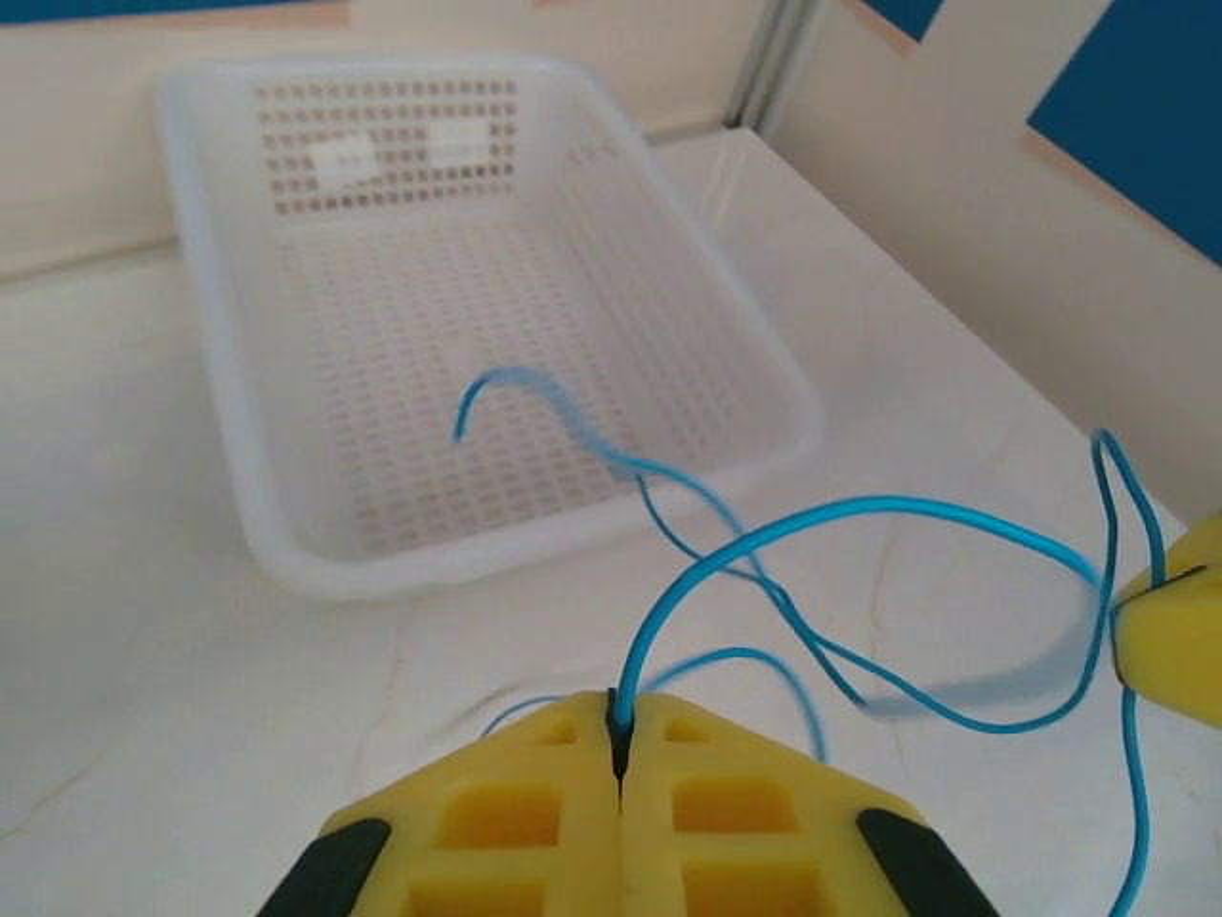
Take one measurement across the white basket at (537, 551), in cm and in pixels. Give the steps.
Actual size ≈ 26.3 cm
Edge pixels: (205, 351), (715, 246)
Size in the image = √((715 - 205)² + (351 - 246)²) = 521 px
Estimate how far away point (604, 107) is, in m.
0.479
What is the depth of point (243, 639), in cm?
34.6
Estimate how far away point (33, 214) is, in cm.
43.1
